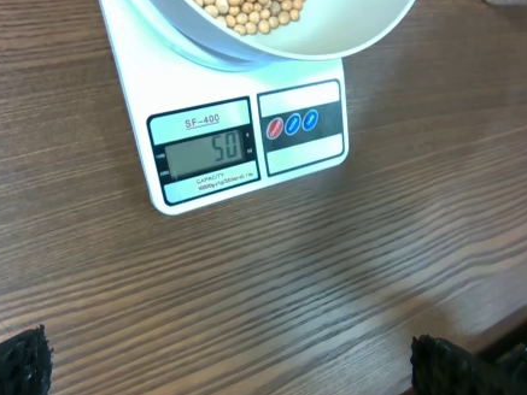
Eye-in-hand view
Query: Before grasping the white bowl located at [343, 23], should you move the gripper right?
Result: Yes.
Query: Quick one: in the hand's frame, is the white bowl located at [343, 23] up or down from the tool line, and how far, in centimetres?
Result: 7.3 up
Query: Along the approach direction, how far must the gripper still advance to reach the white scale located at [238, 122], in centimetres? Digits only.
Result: 17.8
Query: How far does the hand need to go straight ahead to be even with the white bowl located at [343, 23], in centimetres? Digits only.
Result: 16.6
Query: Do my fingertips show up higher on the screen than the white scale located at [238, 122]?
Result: No.
